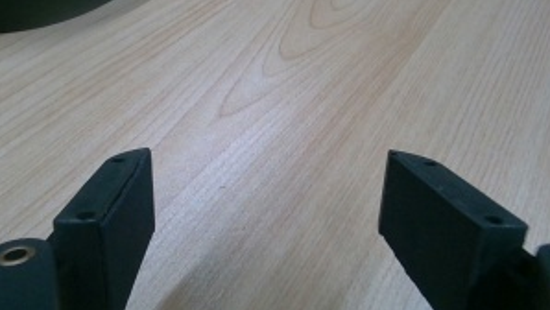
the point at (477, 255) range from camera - 7.1 centimetres
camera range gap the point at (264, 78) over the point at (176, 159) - 3.1 centimetres
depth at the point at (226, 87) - 16.9 centimetres
